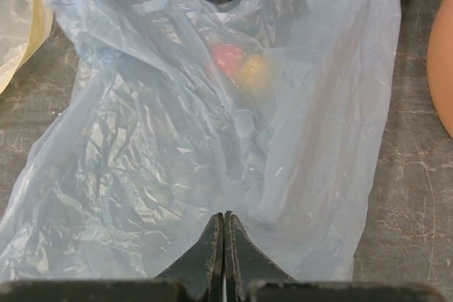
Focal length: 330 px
From the fingertips, the distance to the trash bag @ 224,117 comes to 127 millimeters.
